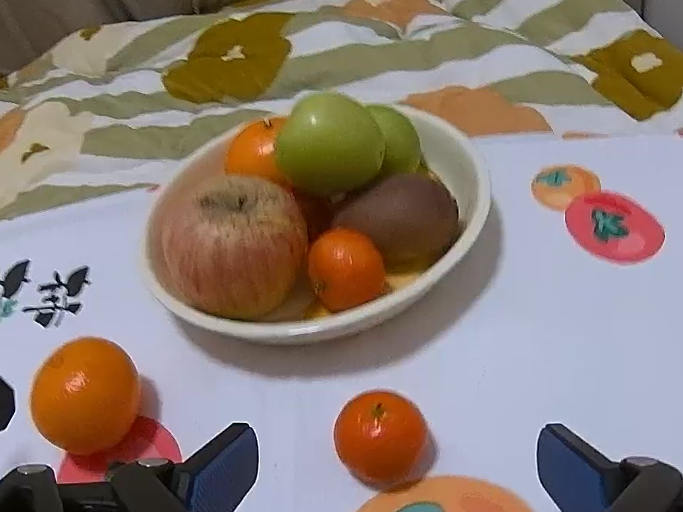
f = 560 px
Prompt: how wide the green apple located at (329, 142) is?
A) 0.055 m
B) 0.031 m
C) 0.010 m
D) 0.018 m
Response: A

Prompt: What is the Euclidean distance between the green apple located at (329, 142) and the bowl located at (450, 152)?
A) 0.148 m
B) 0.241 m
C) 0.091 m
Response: C

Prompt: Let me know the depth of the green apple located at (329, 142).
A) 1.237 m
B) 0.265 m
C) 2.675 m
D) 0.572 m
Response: B

